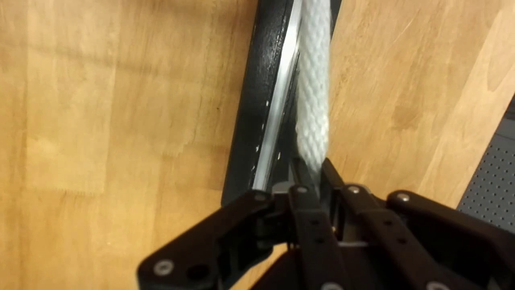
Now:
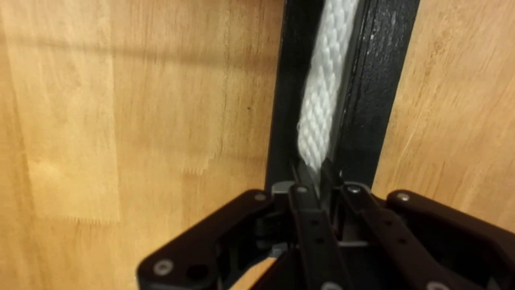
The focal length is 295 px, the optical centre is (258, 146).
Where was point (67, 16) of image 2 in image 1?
[84, 28]
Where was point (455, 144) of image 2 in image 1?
[354, 143]
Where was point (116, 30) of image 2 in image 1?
[123, 42]
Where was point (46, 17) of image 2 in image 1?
[66, 26]
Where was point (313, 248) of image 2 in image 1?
on the gripper
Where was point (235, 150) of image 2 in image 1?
[205, 139]
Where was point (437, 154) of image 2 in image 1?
[343, 149]
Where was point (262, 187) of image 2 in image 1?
[222, 168]
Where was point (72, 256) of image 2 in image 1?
[54, 224]
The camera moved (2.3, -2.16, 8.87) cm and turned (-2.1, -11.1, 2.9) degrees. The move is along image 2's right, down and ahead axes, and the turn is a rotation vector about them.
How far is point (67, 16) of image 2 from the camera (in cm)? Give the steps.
In image 1: (84, 28)
Lens distortion: small
With the camera's turn undone = (84, 28) rotated by (2.1, 11.1, -2.9) degrees = (147, 33)
Parallax in x = 147 − 67 = 80 px
Pixels from centre = 147 − 258 = -111 px
Depth = (focal length × move right − pixels from centre × move ahead) ÷ parallax = (295 × 2.3 − (-111) × 8.87) ÷ 80 = (678.5 − (-984.57)) ÷ 80 = 1663.07 ÷ 80 = 20.8 cm
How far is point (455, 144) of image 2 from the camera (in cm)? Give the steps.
In image 1: (354, 143)
Lens distortion: small
With the camera's turn undone = (354, 143) rotated by (2.1, 11.1, -2.9) degrees = (422, 125)
Parallax in x = 422 − 455 = -33 px
Pixels from centre = 422 − 258 = 164 px
Depth = (focal length × move right − pixels from centre × move ahead) ÷ parallax = (295 × 2.3 − 164 × 8.87) ÷ (-33) = (678.5 − 1454.68) ÷ (-33) = -776.18 ÷ (-33) = 23.5 cm
